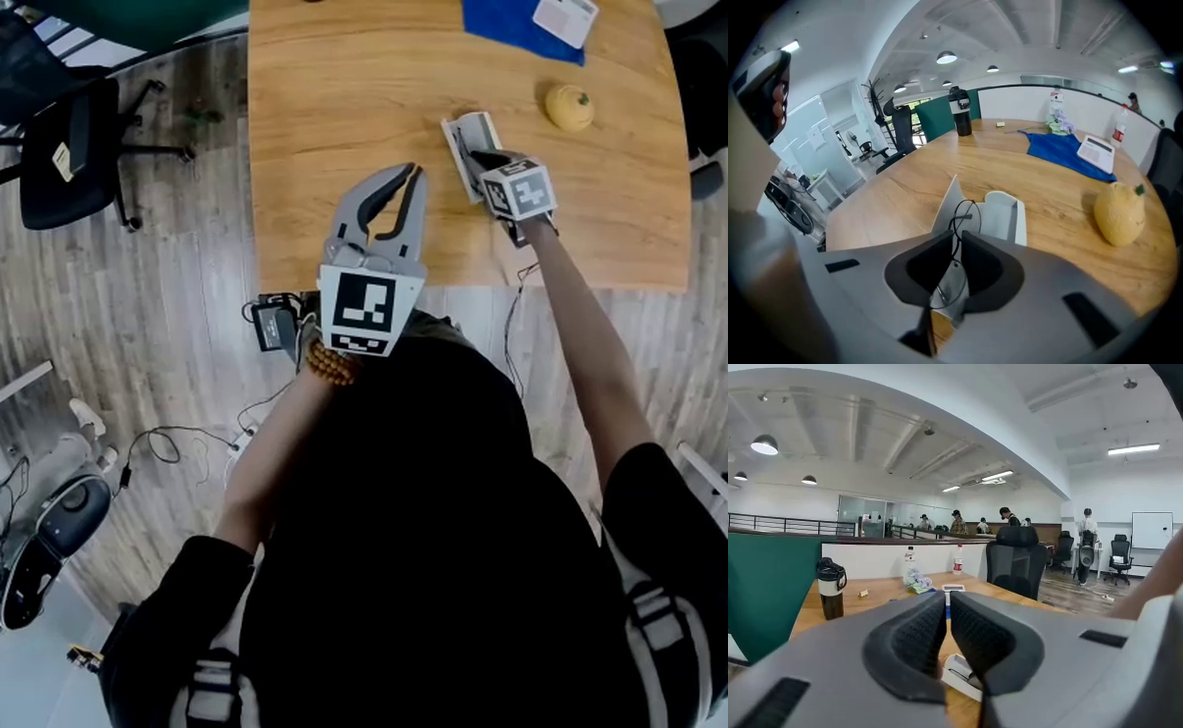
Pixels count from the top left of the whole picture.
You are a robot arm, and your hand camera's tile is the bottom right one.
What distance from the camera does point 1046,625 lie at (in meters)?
0.063

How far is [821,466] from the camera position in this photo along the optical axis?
335.9 centimetres

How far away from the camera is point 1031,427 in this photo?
6.285ft

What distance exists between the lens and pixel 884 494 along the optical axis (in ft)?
15.919

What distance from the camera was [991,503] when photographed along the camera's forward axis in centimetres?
516.3

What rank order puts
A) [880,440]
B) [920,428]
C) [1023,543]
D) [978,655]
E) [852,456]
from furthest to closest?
[852,456] > [880,440] > [920,428] > [1023,543] > [978,655]

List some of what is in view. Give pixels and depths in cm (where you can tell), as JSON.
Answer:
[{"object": "case", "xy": [961, 669]}, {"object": "black bottle", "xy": [829, 590], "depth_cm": 36.6}]

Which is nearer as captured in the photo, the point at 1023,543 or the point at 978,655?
the point at 978,655

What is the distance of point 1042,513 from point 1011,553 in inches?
161.06

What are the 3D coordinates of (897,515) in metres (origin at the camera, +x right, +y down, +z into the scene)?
(-2.106, -1.063, 4.991)

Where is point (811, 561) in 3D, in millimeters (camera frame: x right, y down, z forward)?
(-751, 117, 585)

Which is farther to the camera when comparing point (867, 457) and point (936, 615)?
point (867, 457)

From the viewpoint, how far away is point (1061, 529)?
407.5 centimetres

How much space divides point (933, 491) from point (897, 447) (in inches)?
79.35

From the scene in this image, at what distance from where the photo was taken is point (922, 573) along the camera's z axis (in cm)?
100.5

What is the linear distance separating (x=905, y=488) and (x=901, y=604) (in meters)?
5.492

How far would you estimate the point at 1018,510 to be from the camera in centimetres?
493.6

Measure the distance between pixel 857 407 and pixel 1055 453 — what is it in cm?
448.5
